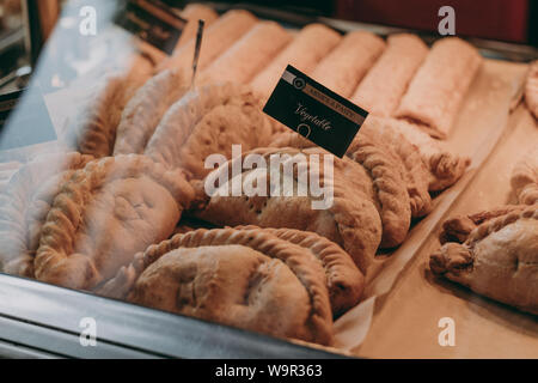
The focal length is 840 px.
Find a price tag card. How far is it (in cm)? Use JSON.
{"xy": [315, 111], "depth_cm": 80.2}
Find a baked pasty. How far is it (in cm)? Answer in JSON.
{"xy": [233, 281], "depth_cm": 71.2}
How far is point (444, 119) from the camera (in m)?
1.093
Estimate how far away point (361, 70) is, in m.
1.196
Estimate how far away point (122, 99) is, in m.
0.985
